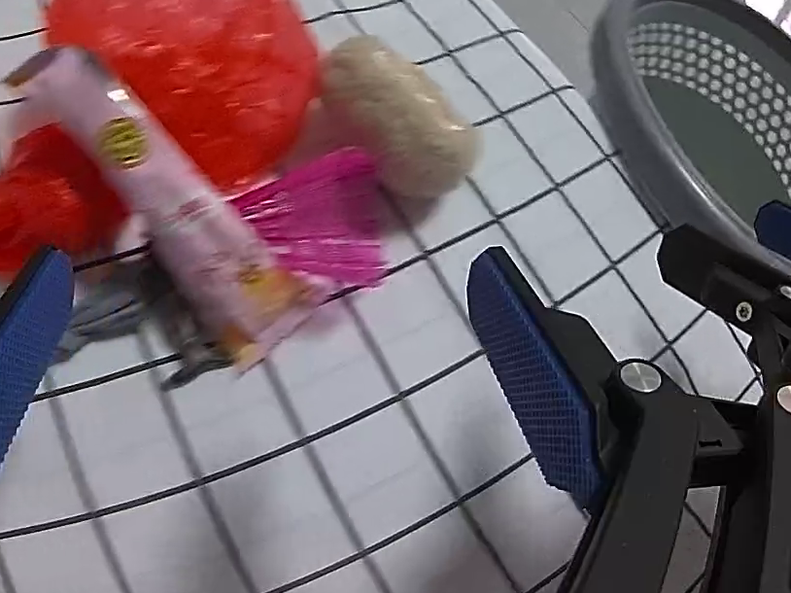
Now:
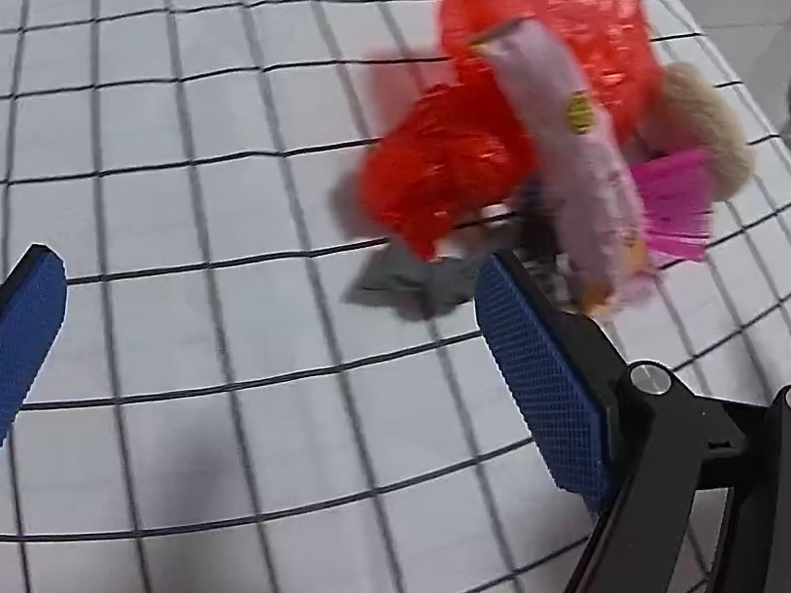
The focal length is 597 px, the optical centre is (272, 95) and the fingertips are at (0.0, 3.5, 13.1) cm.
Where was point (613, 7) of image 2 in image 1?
[207, 1]
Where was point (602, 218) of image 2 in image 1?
[190, 256]
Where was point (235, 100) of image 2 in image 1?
out of view
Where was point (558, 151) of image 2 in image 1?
[121, 187]
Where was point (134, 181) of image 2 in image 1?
out of view
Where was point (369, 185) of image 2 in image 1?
out of view
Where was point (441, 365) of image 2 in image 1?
[54, 416]
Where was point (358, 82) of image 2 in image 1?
[1, 125]
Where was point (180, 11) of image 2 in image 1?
out of view
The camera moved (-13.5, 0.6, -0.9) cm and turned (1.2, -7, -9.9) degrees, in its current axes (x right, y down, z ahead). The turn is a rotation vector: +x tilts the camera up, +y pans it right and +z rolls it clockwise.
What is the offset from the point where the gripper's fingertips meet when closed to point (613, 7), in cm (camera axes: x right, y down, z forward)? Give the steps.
Same point in image 1: (207, 1)
Lens distortion: too large to triangulate
Estimated depth ≈ 21.9 cm
Right of the camera ≈ 14.3 cm
Down from the camera ≈ -3.7 cm
Offset = (right, down, depth) - fingertips = (14.3, -3.7, 21.9) - (0.0, 3.5, 13.1) = (14.3, -7.2, 8.8) cm
Between the fingers? no
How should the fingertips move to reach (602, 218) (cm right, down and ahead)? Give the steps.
Same point in image 1: (190, 256)
Lens distortion: too large to triangulate
Estimated depth ≈ 19.4 cm
Right of the camera ≈ 12.3 cm
Down from the camera ≈ 4.6 cm
Offset = (right, down, depth) - fingertips = (12.3, 4.6, 19.4) - (0.0, 3.5, 13.1) = (12.3, 1.1, 6.3) cm
Between the fingers? no
